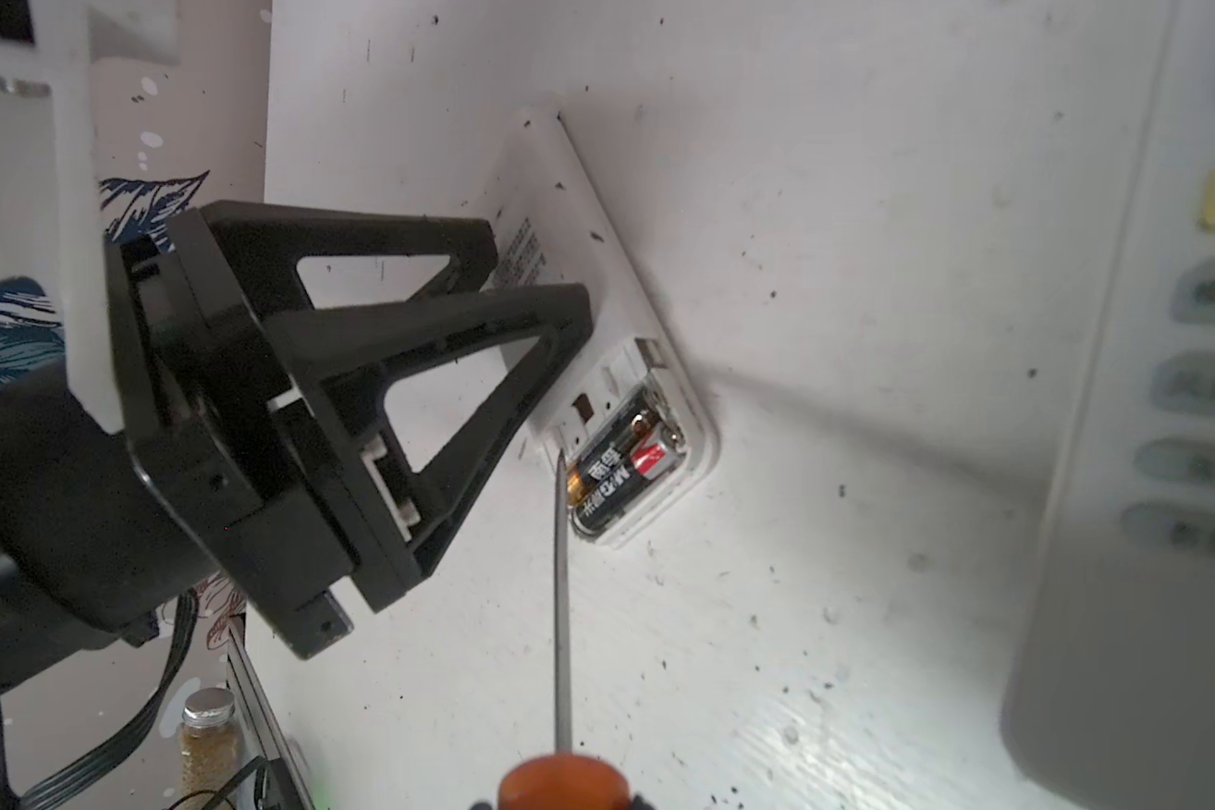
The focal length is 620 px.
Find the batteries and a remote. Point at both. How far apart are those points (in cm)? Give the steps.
Batteries: pixel (615, 470), depth ~ 16.8 cm
Remote: pixel (606, 250), depth ~ 17.1 cm
Difference across the image ~ 5.7 cm
Depth difference = 17.1 - 16.8 = 0.3 cm
Total distance = sqrt(difference across the image**2 + depth difference**2) = sqrt(5.7**2 + 0.3**2) = 5.7 cm
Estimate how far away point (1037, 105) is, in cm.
10.1
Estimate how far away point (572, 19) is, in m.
0.196
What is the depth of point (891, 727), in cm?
12.3
